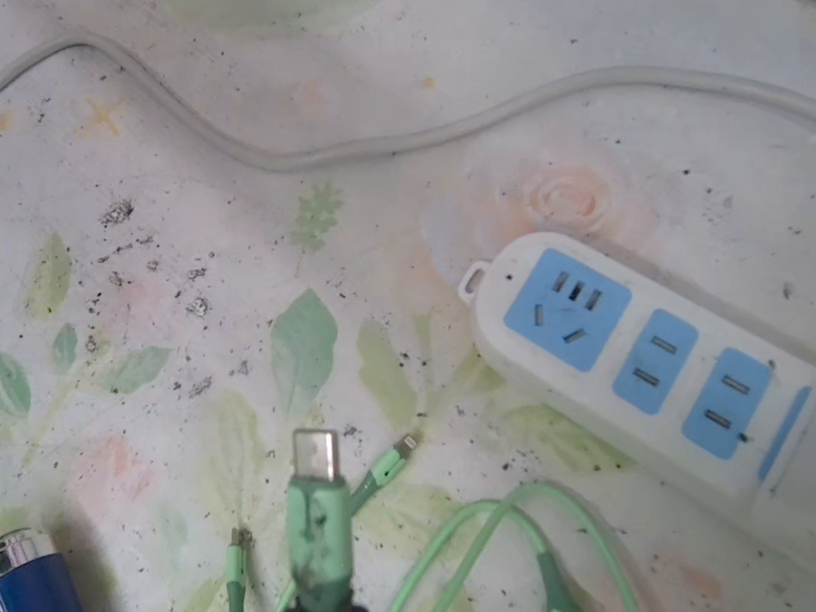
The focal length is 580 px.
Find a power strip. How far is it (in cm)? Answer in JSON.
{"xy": [665, 380], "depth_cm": 19.9}
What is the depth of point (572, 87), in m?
0.264
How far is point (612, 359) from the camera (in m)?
0.203
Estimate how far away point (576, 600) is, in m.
0.208
